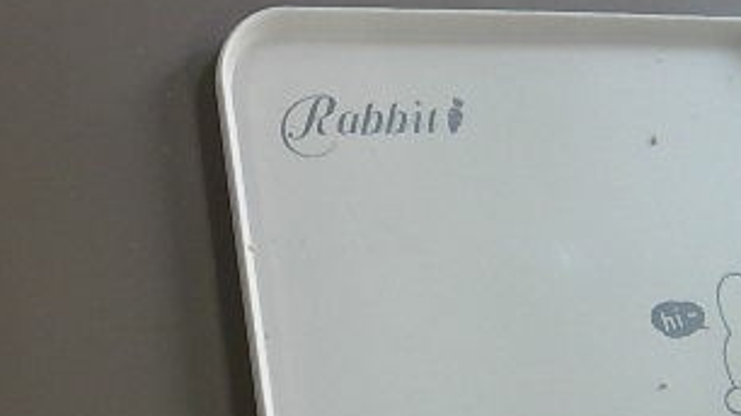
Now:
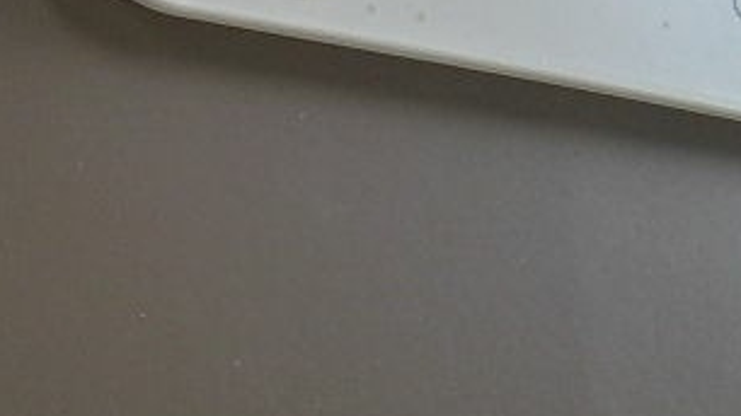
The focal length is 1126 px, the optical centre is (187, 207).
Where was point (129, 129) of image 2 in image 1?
out of view
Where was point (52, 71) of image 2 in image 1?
out of view
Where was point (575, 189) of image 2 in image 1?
out of view
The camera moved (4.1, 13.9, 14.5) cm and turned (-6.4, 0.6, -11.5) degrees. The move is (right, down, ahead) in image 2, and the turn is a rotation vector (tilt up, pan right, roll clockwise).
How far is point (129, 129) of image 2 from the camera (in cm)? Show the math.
Match in image 1: out of view, so can't triangulate
Depth by eye: about 28.2 cm
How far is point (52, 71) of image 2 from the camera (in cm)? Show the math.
Match in image 1: out of view, so can't triangulate
Depth by eye: about 27.7 cm
